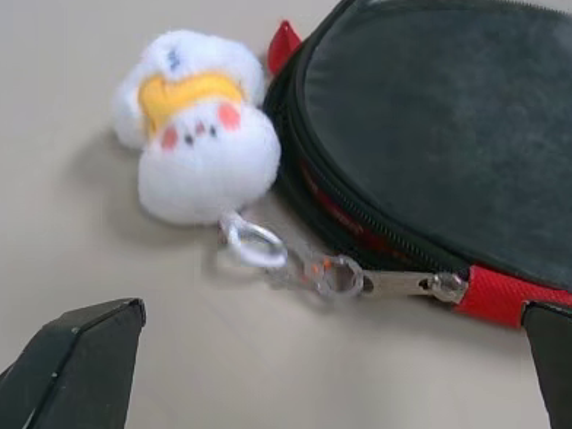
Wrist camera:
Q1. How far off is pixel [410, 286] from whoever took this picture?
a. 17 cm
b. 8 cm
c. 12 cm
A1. a

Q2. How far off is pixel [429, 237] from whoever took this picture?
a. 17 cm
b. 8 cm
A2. a

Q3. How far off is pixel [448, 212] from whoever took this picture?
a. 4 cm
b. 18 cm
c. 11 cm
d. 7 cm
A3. b

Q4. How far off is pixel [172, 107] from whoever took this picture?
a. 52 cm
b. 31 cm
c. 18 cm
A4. c

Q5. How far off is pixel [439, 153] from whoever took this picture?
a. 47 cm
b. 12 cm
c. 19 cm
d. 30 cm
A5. c

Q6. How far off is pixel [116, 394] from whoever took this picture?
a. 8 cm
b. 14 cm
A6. a

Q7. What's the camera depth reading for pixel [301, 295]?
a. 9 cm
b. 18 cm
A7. b

